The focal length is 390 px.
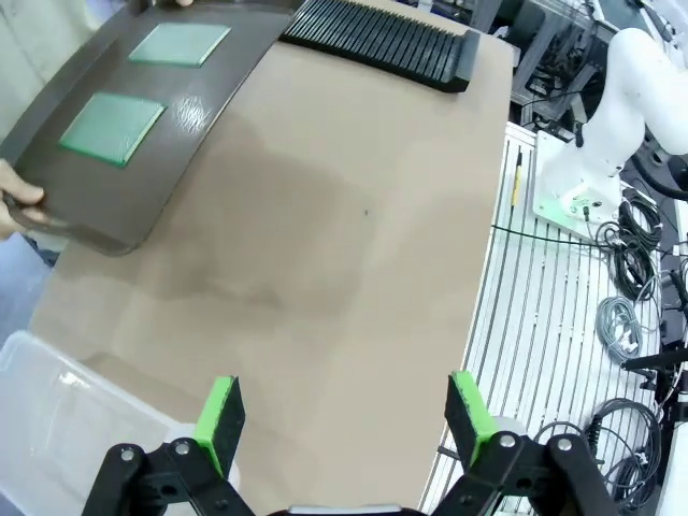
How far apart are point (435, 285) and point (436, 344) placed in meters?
0.08

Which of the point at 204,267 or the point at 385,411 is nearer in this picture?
the point at 385,411

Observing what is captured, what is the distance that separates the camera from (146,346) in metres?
0.45

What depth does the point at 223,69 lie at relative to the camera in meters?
0.36

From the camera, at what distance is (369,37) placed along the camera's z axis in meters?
0.66

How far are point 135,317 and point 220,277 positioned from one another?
5.06 inches

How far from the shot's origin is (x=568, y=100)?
5.215 feet

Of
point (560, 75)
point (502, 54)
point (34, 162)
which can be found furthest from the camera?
point (560, 75)

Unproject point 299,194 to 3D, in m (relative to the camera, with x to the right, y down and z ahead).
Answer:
(-0.065, -0.097, 0.542)

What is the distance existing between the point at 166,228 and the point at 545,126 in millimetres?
1837

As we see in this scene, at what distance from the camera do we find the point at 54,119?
0.35 m

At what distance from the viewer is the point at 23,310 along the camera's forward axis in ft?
3.93

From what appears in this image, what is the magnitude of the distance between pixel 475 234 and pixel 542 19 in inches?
76.30

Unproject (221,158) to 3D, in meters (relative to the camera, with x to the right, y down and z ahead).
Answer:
(-0.185, -0.157, 0.551)

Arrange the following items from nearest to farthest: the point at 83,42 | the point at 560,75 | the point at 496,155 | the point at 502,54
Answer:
the point at 83,42 → the point at 496,155 → the point at 502,54 → the point at 560,75

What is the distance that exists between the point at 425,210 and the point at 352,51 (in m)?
0.34

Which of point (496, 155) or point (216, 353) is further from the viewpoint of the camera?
point (496, 155)

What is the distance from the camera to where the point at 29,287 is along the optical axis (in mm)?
1233

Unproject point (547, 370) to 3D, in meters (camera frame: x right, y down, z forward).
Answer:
(0.372, 0.198, 0.628)

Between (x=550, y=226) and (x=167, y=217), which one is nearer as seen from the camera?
(x=167, y=217)

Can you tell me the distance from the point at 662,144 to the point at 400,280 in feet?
1.66

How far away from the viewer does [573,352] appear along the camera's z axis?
2.117ft

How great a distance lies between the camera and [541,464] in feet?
0.28
